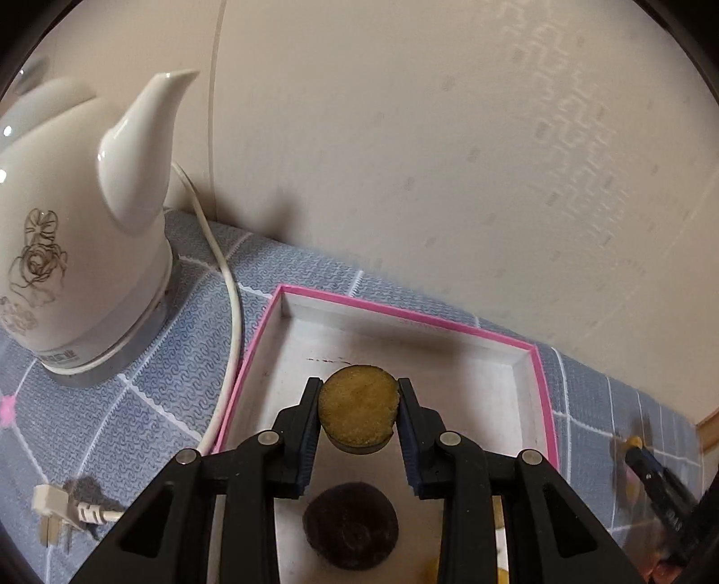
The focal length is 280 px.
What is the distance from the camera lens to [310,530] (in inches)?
3.63

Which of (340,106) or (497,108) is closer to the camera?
(497,108)

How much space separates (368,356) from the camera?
0.17 meters

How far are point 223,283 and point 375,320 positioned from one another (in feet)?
0.37

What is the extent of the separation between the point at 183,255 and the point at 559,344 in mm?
366

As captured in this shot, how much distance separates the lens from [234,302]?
17.3 centimetres

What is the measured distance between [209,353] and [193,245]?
0.347 ft

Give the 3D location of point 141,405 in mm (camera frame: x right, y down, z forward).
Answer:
(-127, 54, 119)

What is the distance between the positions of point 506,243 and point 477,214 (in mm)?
33

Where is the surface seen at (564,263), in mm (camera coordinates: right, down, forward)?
(163, -39, 171)

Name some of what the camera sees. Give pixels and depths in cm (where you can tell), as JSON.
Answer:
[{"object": "plug", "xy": [56, 506]}, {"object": "blue-grey patterned tablecloth", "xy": [148, 360], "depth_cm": 13.7}, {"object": "pink-rimmed tray", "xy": [407, 315], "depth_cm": 16.9}, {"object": "white ceramic electric kettle", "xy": [86, 252]}]

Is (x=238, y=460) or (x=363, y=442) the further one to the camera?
(x=363, y=442)

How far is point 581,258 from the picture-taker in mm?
162

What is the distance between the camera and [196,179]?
0.673 feet

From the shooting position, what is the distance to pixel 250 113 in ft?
0.50

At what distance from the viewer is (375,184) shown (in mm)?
179

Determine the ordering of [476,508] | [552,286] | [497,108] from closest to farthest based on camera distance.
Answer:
[476,508]
[497,108]
[552,286]

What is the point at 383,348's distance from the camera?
18.0cm
